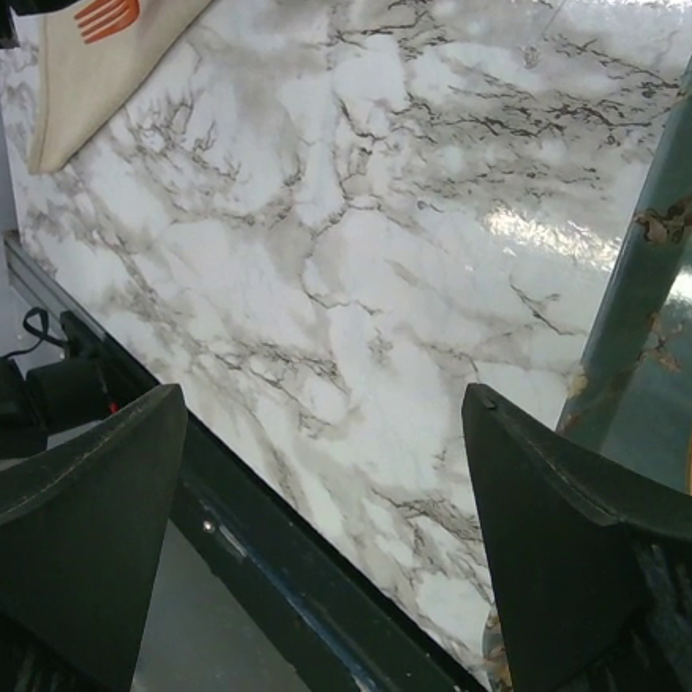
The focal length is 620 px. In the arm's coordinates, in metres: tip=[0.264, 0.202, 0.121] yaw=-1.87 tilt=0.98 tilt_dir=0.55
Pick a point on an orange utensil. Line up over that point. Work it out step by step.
Orange utensil: at (112, 11)
Where the gripper would land: (556, 311)
Error right in the image ≈ -0.263 m
Error up in the image ≈ 0.127 m
Image right, in the arm's axes = (cos(yaw), sin(yaw)) = (cos(-1.87), sin(-1.87)) = (-0.295, -0.956)
Image up, in the arm's axes = (-sin(yaw), cos(yaw)) = (0.956, -0.295)
Move = error right × image right + error up × image up = -0.263 × (-0.295, -0.956) + 0.127 × (0.956, -0.295) = (0.199, 0.214) m
New position = tip + move = (0.264, 0.202) + (0.199, 0.214) = (0.463, 0.416) m
Distance to move = √(0.199² + 0.214²) = 0.292 m
Already lined up (within 0.02 m)? 0.292 ≥ 0.02, so no
